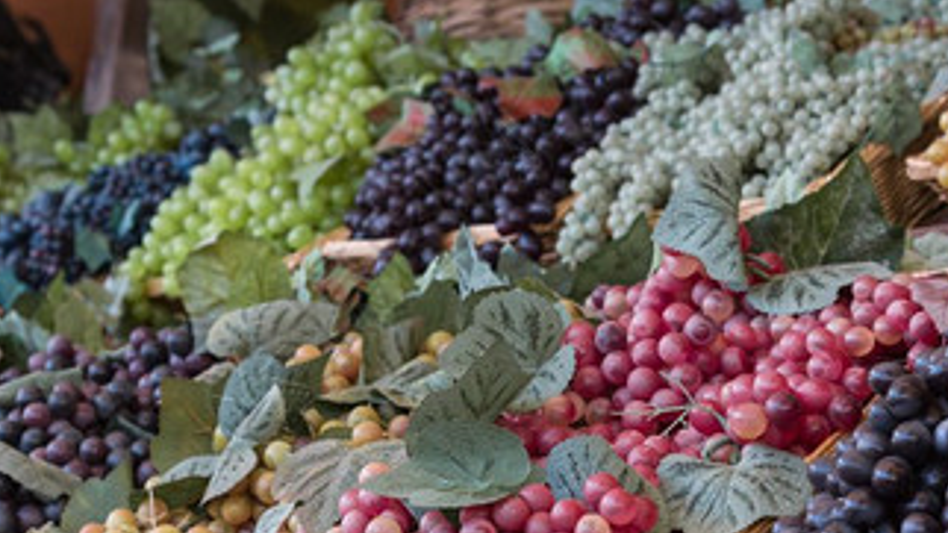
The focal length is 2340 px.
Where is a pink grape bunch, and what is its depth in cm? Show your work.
Pixel: (719, 366)
Opposite edges: (501, 419), (937, 334)
Apparent span = √((937 - 501)² + (419 - 334)²) = 444 px
Physical span ≈ 24.3 cm
Distance = focal length · physical span / apparent span = 2340 · 24.3 / 444 = 128.1 cm
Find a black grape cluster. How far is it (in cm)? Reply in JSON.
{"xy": [507, 148], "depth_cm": 161.2}
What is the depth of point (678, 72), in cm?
158.3
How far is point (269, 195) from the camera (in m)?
1.74
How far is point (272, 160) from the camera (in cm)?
173.3
